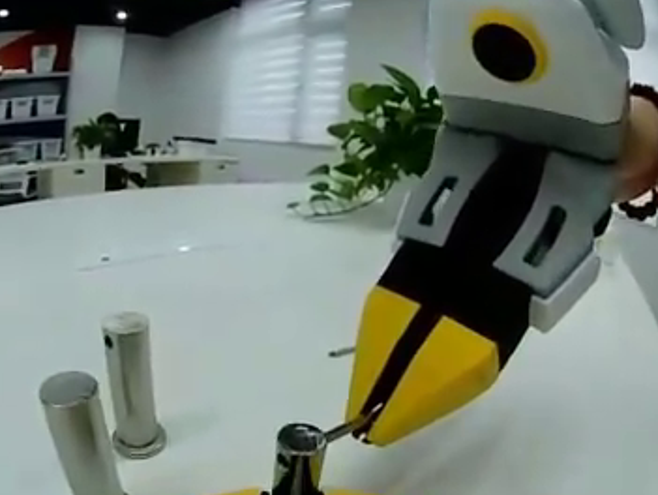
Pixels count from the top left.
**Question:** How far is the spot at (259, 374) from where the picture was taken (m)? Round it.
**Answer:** 0.2

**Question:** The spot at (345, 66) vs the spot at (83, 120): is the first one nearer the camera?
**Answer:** yes

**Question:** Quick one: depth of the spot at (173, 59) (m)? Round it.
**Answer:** 4.9

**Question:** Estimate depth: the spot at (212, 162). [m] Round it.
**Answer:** 3.2

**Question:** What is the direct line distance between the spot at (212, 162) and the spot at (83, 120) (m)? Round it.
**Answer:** 2.6

